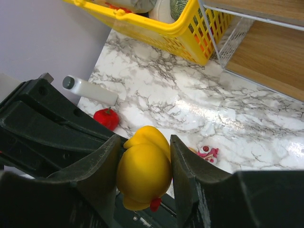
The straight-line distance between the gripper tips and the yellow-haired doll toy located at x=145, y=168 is 1.4 inches.
